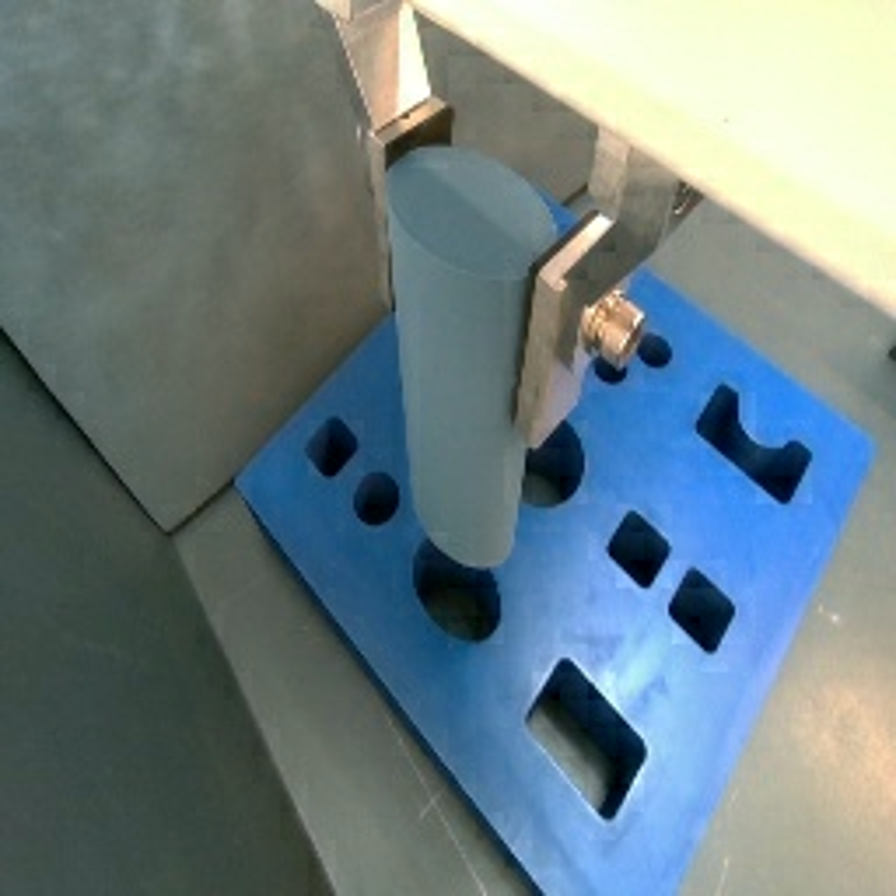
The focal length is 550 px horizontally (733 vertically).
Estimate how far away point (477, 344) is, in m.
0.12
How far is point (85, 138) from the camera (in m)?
0.27
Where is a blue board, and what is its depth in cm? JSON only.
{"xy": [635, 631], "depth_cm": 23.8}
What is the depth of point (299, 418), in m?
0.29
